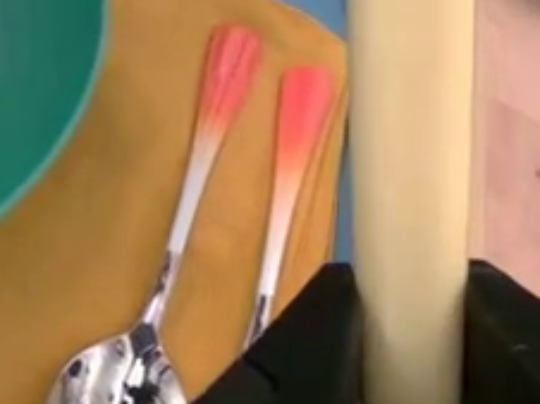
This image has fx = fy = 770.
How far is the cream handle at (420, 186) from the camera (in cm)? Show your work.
True size ≈ 1.4 cm
Edges: (351, 185), (468, 188)
Apparent size = √((468 − 351)² + (188 − 185)²) = 117 px
Distance = focal length × true size / apparent size = 770 × 1.4 / 117 = 9.2 cm
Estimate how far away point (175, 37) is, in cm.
29.4
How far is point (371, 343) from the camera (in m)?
0.09
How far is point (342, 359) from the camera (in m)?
0.07
